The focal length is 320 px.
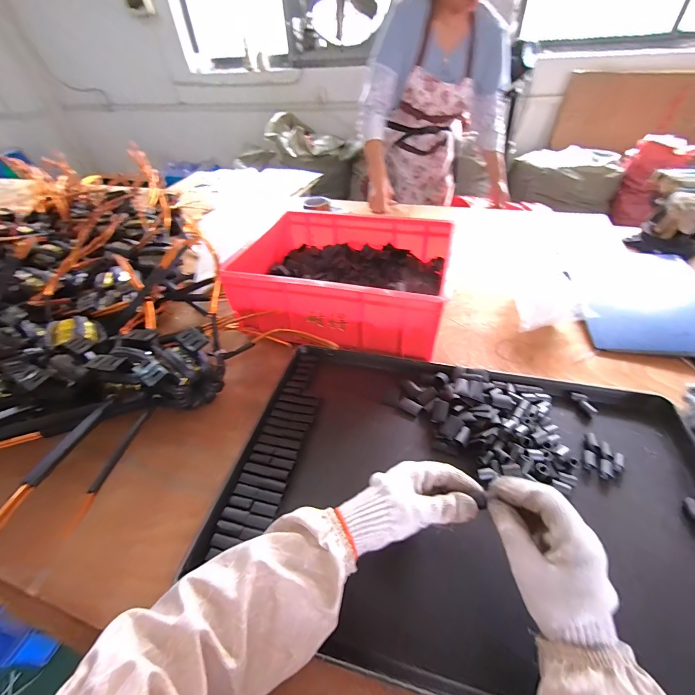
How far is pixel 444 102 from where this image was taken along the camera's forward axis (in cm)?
105.6

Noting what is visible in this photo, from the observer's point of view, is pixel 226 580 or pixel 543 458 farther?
pixel 543 458

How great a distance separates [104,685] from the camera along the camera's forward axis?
221mm

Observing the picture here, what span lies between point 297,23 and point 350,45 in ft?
1.23

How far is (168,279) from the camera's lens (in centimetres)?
74.0

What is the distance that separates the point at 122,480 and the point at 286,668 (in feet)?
1.07

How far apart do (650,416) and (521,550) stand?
35.8 centimetres

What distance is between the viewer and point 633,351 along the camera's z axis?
57.7cm

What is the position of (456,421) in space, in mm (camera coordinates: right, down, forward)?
(159, 108, 467)

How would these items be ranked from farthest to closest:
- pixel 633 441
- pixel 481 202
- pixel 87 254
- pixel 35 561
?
pixel 481 202
pixel 87 254
pixel 633 441
pixel 35 561

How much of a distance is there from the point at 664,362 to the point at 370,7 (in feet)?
8.38

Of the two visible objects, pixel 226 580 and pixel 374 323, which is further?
pixel 374 323

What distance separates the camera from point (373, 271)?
27.31 inches

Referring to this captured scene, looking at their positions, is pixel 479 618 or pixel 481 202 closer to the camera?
pixel 479 618

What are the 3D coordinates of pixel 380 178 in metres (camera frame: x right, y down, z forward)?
(0.105, -0.543, 1.031)

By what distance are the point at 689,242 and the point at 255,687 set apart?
1.13 metres

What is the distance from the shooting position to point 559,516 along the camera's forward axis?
10.56 inches

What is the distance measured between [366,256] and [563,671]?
65.6cm

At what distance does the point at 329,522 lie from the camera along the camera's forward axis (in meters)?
0.32

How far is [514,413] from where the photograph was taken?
485mm

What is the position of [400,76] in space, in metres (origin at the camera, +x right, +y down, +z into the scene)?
(0.170, -0.866, 1.026)

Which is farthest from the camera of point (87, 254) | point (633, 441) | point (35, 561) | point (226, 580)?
point (87, 254)

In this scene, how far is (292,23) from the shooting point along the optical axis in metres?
2.09
